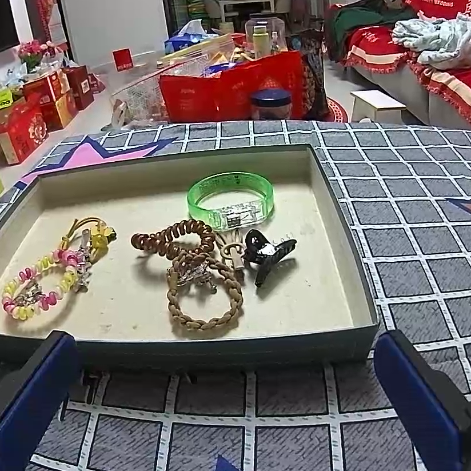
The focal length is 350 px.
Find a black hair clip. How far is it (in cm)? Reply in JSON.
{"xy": [260, 252], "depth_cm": 22.9}
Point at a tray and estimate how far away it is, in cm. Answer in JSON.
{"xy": [314, 309], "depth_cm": 21.1}
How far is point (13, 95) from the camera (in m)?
2.143
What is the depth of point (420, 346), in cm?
17.8
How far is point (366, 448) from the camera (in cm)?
13.9
